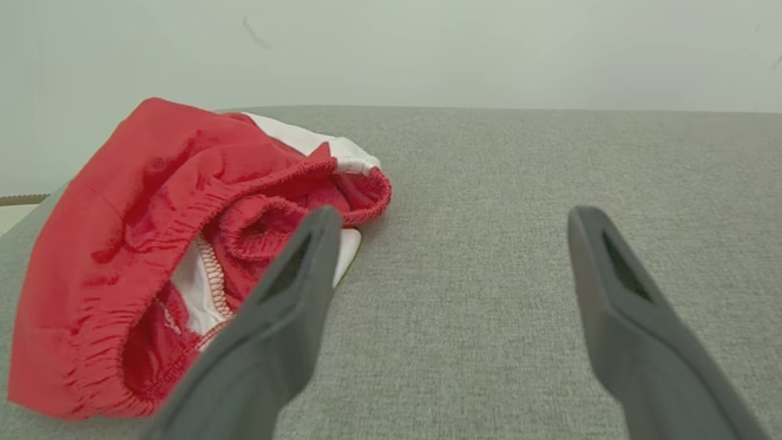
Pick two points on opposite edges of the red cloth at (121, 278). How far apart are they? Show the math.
Actual size ≈ 14.6 cm
Endpoints: (8, 378), (279, 142)
Size in pixels = √((279 - 8)² + (378 - 142)²) = 359 px
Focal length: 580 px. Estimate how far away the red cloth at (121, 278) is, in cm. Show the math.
Depth = focal length · actual size / size in pixels = 580 · 14.6 / 359 = 23.6 cm
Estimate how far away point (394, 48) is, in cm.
61.1
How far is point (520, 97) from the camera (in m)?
0.627
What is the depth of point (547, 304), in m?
0.246
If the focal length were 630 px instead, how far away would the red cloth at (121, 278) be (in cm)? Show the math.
Depth = focal length · actual size / size in pixels = 630 · 14.6 / 359 = 25.6 cm
